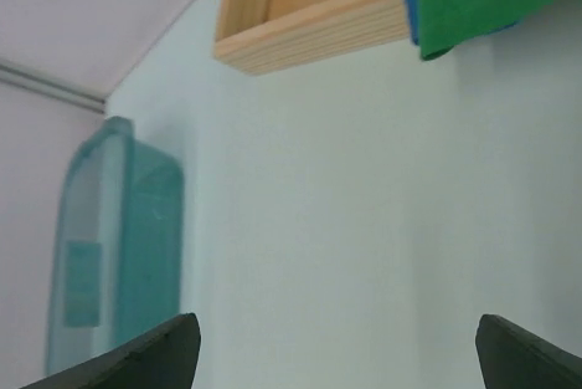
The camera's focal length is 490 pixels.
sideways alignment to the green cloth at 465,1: Right: 0.062 m
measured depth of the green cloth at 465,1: 0.235 m
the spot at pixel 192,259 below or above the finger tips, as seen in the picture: Above
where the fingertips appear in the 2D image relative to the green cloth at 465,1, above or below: Below
